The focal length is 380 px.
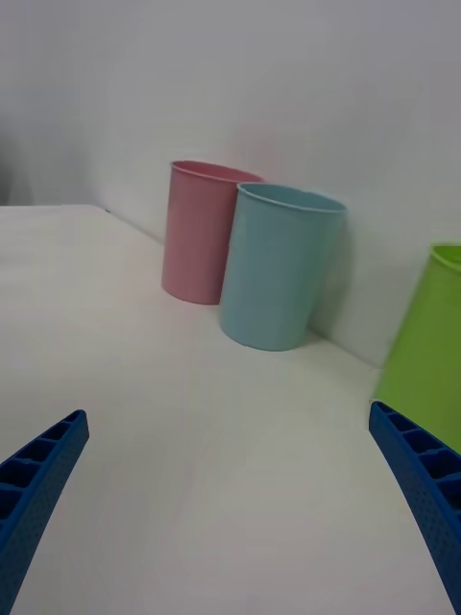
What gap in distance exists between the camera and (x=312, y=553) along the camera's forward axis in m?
0.31

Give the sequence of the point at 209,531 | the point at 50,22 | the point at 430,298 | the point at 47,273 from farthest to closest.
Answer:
the point at 50,22 > the point at 47,273 > the point at 430,298 > the point at 209,531

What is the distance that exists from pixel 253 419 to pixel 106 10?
3.273 feet

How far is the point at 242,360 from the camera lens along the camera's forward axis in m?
0.55

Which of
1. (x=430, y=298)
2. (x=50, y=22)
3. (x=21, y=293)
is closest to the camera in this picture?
(x=430, y=298)

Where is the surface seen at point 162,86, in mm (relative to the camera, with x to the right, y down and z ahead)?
(-137, -483, 804)

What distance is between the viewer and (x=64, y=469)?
122 mm

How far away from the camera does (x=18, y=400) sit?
0.40 metres

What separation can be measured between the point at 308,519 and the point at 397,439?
26.5 cm

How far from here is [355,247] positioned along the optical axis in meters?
0.58

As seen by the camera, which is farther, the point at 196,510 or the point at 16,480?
the point at 196,510

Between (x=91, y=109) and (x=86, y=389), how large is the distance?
89.2cm

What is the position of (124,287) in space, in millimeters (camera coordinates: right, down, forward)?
(-186, -41, 688)

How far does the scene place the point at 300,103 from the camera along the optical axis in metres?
0.59

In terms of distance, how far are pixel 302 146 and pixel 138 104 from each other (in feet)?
1.56

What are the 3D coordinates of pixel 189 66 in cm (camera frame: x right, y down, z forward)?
(-7.3, -48.2, 73.8)

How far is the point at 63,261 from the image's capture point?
74.0 cm

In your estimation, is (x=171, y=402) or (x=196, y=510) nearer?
(x=196, y=510)

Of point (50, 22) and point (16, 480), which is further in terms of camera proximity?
point (50, 22)

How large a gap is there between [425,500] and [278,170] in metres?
0.62

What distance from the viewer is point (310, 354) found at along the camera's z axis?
595 millimetres

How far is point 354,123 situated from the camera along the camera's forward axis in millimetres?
538

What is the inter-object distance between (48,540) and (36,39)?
140.7 centimetres
